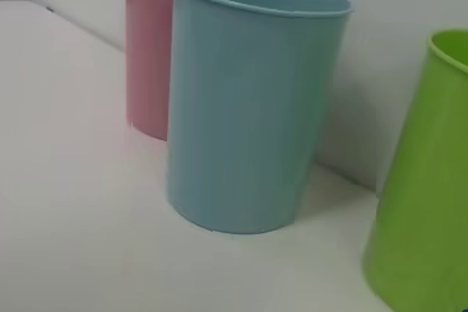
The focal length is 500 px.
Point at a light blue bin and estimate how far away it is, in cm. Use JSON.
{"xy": [251, 75], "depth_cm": 40.9}
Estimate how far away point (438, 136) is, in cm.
36.8
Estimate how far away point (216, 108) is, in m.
0.43
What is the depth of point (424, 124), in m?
0.38
